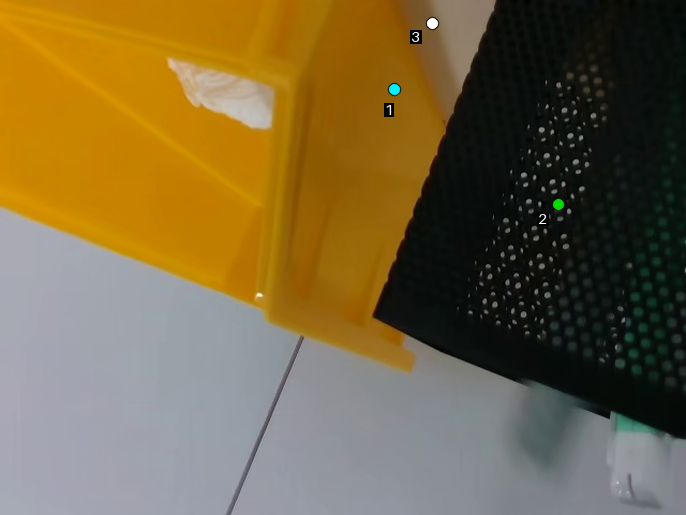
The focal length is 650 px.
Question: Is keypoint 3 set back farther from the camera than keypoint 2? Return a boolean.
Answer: True

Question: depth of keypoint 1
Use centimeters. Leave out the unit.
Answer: 24.5

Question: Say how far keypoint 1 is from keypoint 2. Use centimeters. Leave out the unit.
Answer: 11.1

